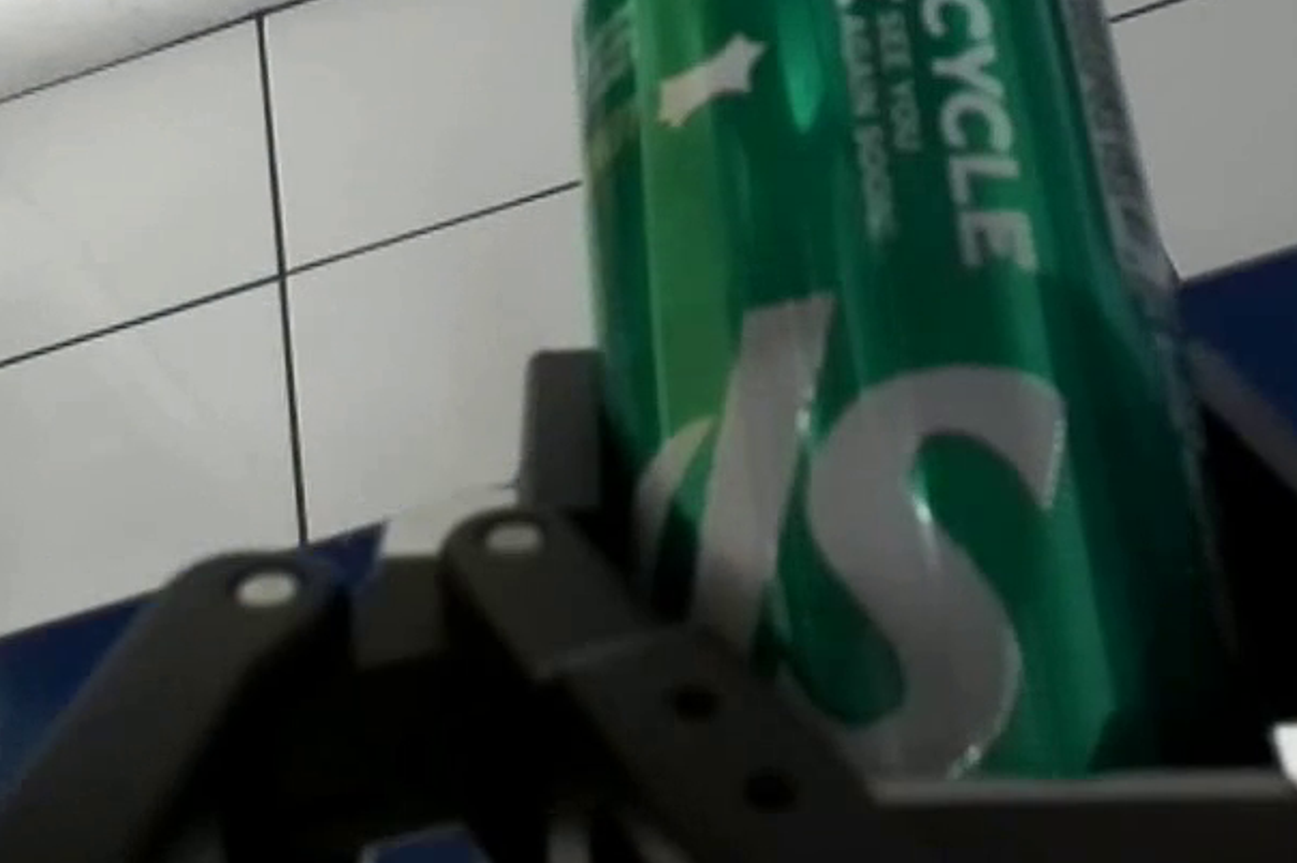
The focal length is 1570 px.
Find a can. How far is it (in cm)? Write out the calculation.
Position in the image: (849, 151)
Opposite edges: (609, 379), (1175, 276)
Size in the image = √((1175 − 609)² + (379 − 276)²) = 575 px
Real size ≈ 5.2 cm
Distance = focal length × real size / size in the image = 1570 × 5.2 / 575 = 14.2 cm
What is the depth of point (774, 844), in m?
0.082
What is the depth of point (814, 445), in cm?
12.8
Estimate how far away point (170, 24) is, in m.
0.931
